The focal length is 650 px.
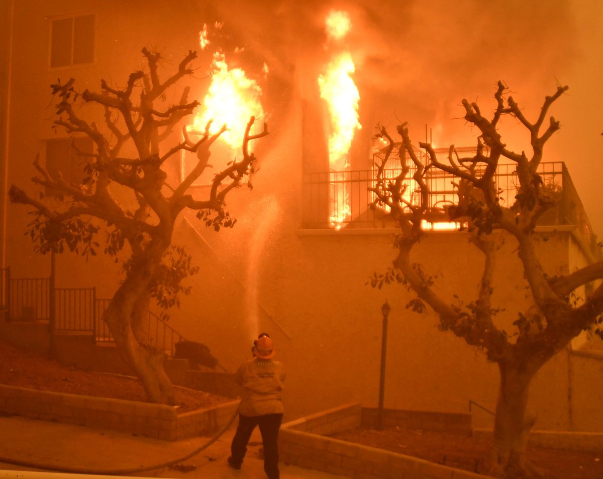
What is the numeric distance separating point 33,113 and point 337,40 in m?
7.33

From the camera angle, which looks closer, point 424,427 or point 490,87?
point 424,427

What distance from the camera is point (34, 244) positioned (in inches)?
589

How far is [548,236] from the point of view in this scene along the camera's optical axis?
10.2 meters

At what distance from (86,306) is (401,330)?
6988 millimetres

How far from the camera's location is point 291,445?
780cm

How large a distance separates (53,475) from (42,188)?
13347 mm

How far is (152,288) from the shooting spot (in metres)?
9.68

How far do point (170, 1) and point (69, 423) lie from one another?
34.0 feet

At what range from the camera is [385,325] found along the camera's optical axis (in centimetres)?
1011

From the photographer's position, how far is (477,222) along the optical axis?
639cm

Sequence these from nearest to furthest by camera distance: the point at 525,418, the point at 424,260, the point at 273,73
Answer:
the point at 525,418 → the point at 424,260 → the point at 273,73

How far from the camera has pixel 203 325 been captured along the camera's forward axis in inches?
516

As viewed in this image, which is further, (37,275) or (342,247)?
(37,275)

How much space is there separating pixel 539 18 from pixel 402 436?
35.2ft

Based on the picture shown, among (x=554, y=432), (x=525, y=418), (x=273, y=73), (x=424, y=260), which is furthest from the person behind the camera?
(x=273, y=73)

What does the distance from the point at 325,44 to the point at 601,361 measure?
885 centimetres

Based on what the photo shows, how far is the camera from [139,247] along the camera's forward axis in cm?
919

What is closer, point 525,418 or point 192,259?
point 525,418

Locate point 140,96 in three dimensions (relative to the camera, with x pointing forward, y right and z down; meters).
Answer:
(9.14, -2.25, -1.99)

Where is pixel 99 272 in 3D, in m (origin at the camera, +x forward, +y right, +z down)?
(14.37, -4.45, 0.72)

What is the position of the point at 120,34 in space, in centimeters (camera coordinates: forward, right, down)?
(1520, -420, -476)

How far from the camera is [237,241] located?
43.2 ft
